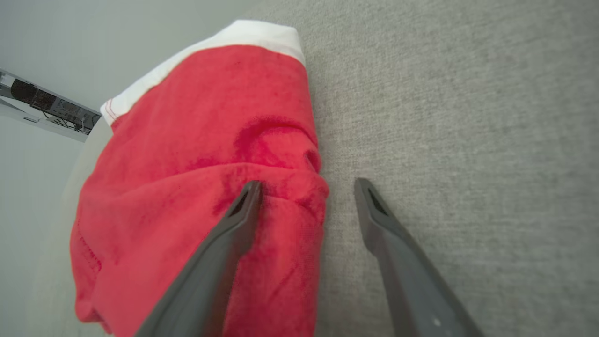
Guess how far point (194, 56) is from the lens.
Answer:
0.120 meters
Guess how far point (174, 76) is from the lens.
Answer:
0.125 meters
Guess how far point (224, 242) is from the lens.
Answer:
0.074 meters
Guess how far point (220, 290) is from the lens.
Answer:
0.065 meters
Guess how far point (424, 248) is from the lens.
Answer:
0.083 meters
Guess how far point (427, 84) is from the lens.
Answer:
0.104 meters
